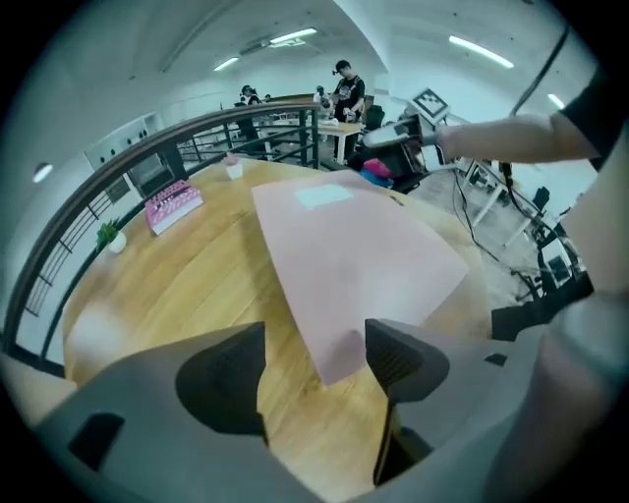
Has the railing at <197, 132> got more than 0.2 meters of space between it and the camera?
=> Yes
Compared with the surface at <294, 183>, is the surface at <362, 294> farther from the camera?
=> No
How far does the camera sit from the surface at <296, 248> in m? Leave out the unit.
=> 0.172
